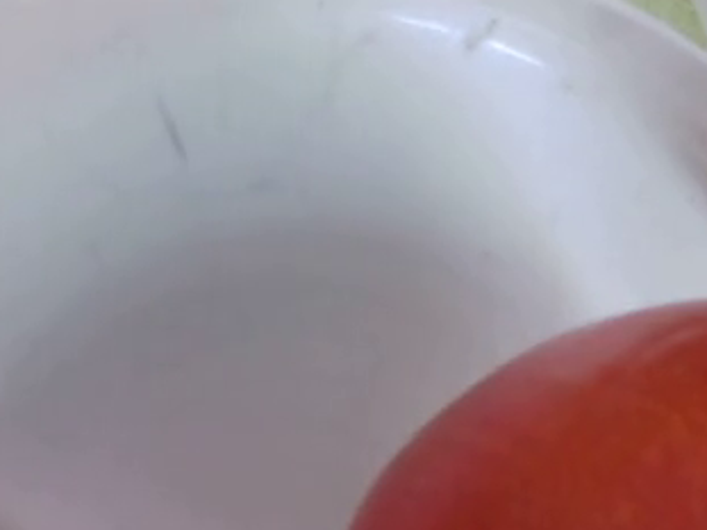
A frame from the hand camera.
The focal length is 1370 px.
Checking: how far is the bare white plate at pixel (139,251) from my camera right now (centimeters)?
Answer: 20.2
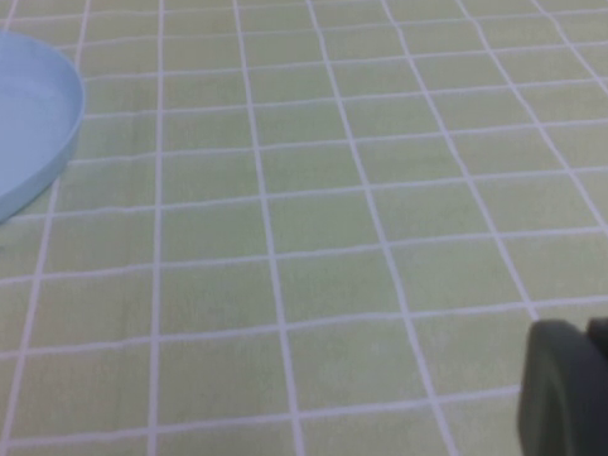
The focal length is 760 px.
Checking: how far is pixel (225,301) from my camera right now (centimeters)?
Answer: 32.3
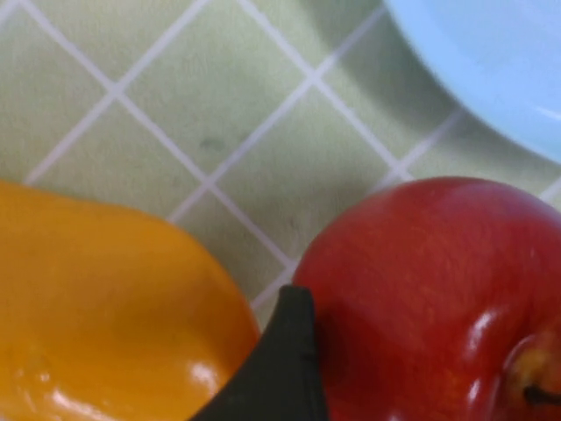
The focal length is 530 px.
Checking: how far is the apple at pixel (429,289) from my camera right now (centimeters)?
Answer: 9.9
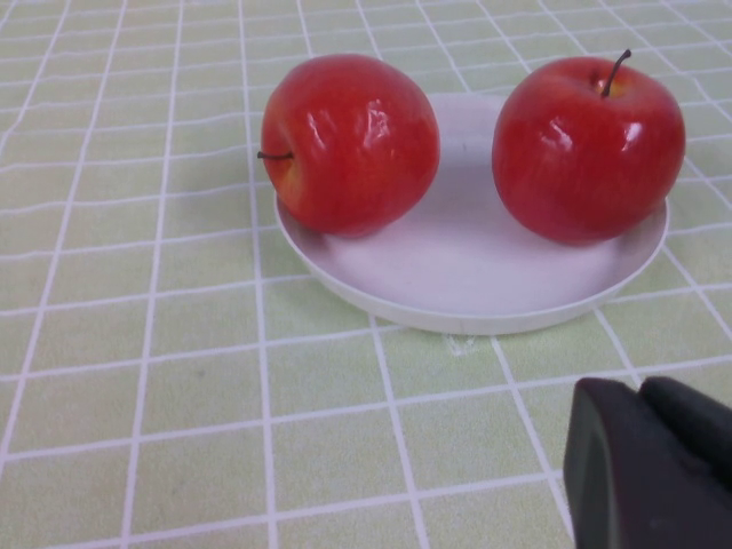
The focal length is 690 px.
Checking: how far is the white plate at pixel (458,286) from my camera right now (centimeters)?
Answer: 31.0
